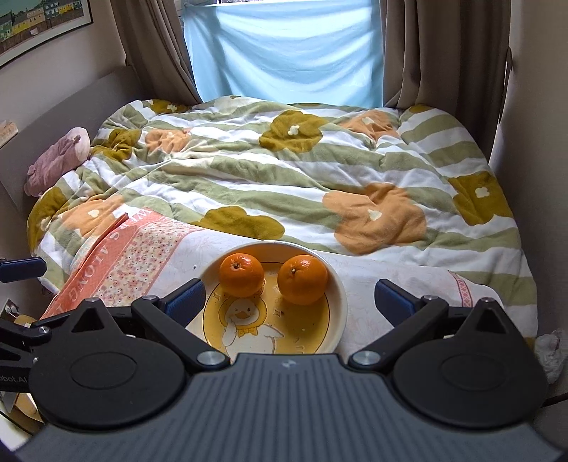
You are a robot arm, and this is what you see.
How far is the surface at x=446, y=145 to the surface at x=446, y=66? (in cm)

38.3 cm

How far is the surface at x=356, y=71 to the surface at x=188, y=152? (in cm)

95.7 cm

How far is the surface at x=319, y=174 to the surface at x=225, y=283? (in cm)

55.7 cm

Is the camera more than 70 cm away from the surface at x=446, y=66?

Yes

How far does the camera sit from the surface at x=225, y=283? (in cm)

31.9 cm

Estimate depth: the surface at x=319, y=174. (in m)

0.802 m

